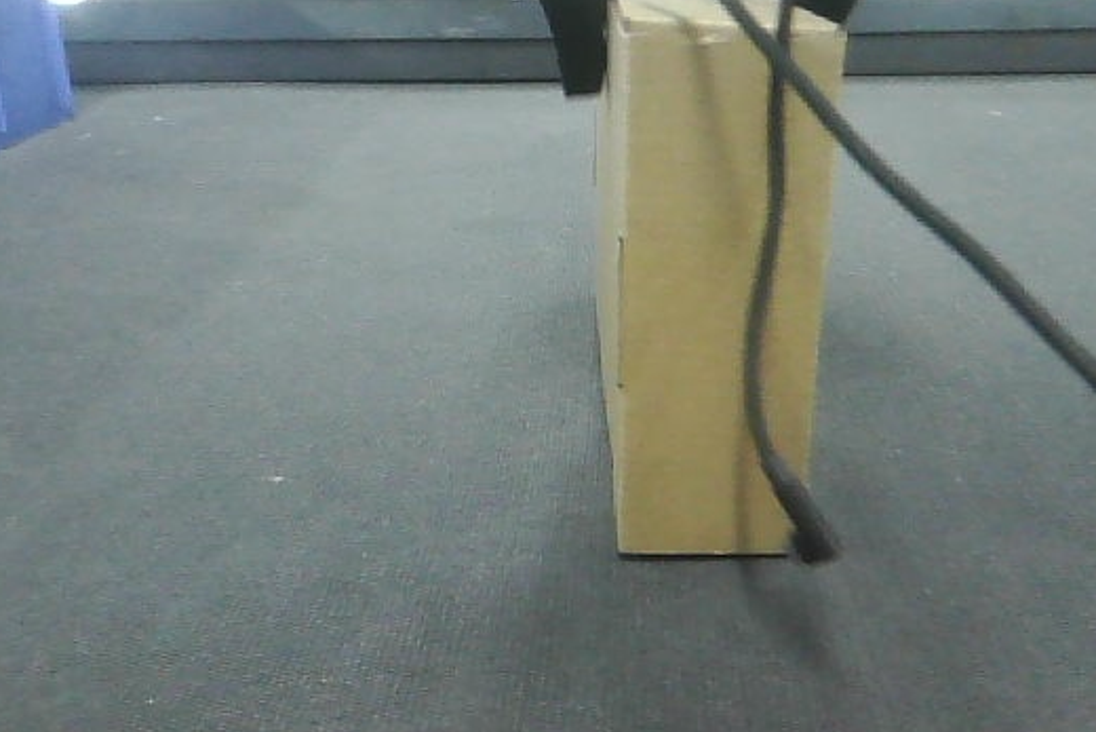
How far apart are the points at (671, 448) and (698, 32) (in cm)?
11.1
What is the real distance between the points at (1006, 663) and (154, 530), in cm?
26.3
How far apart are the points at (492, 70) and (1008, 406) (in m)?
0.76
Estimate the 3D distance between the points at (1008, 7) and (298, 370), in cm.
82.6
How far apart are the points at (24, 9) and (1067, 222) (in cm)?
80.0
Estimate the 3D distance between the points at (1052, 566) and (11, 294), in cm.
51.1
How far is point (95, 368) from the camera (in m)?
0.46
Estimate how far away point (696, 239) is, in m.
0.27
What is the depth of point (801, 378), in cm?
28.3
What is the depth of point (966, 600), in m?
0.29
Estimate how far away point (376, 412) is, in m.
0.41
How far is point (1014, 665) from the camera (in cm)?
26.9
